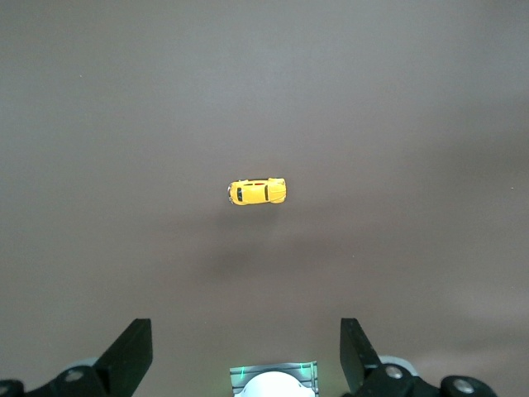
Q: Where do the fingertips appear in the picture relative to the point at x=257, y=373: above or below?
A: above
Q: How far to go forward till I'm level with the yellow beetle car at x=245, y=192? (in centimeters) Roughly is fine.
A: 43 centimeters
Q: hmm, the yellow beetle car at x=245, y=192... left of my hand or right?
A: left
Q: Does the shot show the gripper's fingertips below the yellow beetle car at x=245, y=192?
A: yes
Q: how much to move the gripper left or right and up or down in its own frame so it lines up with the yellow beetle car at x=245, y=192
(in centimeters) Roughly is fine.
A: left 3 centimeters, up 4 centimeters
